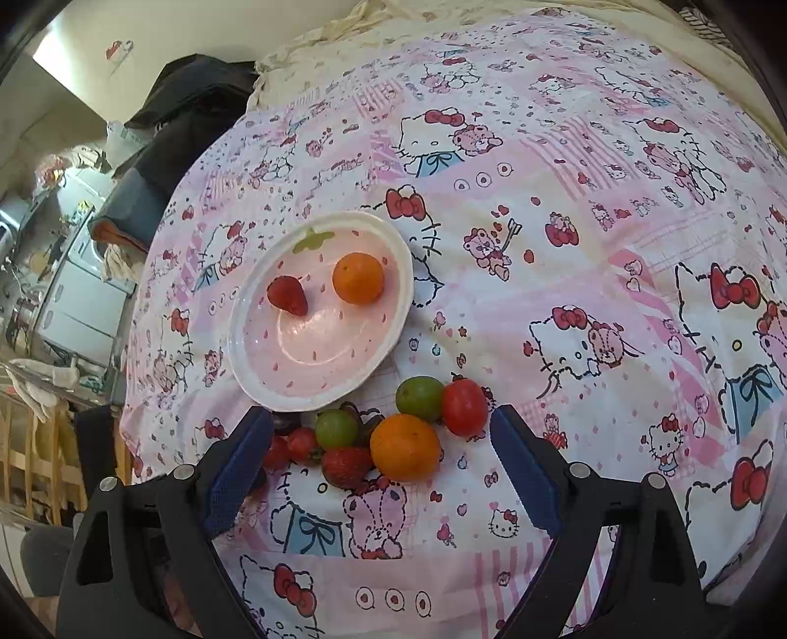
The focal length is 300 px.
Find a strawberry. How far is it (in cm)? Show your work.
Pixel: (285, 291)
Endpoints: (282, 310), (297, 278)
Size in pixels = √((297 - 282)² + (310 - 278)²) = 35 px
True size ≈ 3.3 cm
Distance from the camera = focal length · true size / size in pixels = 300 · 3.3 / 35 = 28.3 cm
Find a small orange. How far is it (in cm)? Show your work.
Pixel: (359, 278)
Endpoints: (358, 252), (358, 304)
Size in pixels = 304 - 252 = 52 px
True size ≈ 4.3 cm
Distance from the camera = focal length · true size / size in pixels = 300 · 4.3 / 52 = 24.8 cm
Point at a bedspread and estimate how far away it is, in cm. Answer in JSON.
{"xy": [586, 205], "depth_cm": 18.3}
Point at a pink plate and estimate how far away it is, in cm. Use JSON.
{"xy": [290, 363], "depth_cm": 27.3}
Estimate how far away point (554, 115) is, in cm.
22.7
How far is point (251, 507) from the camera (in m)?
0.204
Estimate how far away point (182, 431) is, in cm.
27.6
